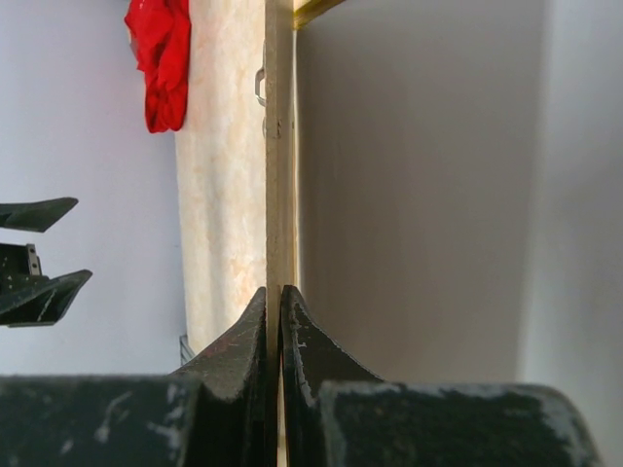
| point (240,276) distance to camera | 570 millimetres |
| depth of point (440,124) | 250 millimetres |
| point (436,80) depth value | 249 millimetres |
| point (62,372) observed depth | 837 millimetres |
